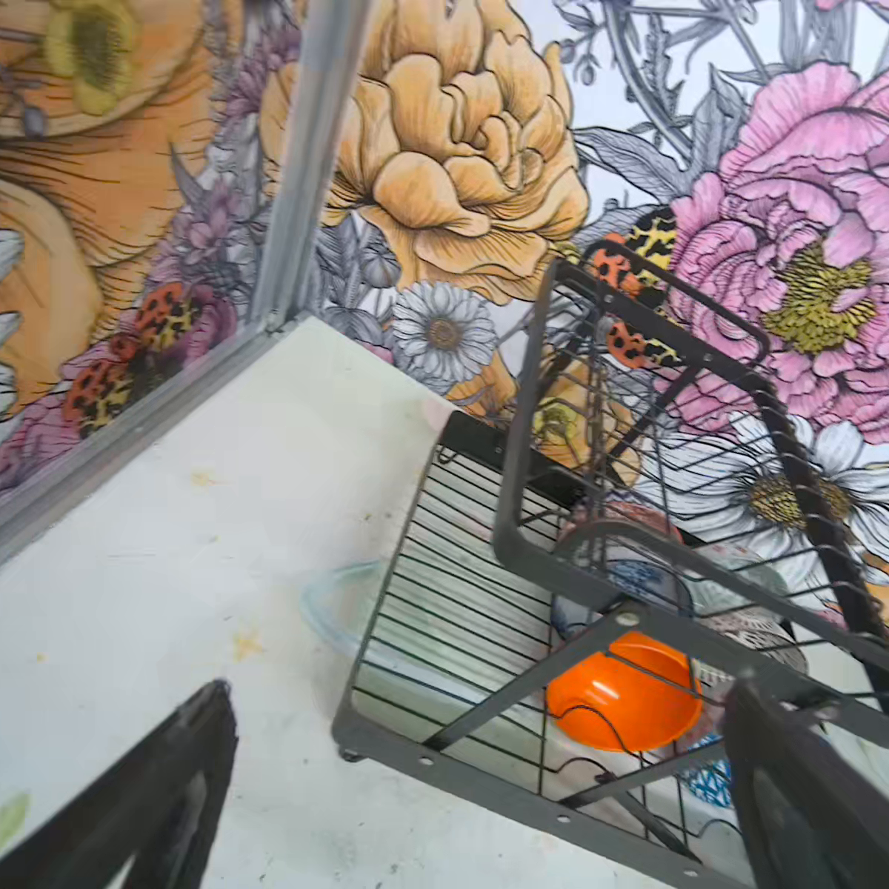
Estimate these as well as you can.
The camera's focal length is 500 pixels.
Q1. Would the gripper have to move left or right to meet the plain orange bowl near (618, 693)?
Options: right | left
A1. right

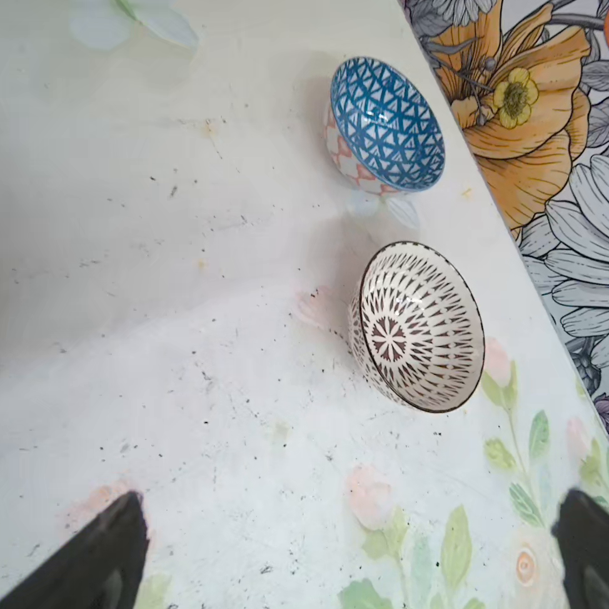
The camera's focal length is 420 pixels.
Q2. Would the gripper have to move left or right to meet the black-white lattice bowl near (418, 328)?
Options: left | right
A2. right

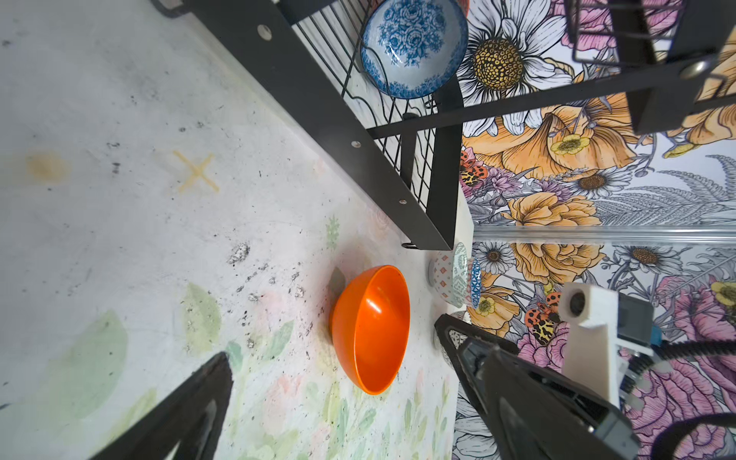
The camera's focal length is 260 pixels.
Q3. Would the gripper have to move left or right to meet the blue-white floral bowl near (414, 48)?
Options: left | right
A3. right

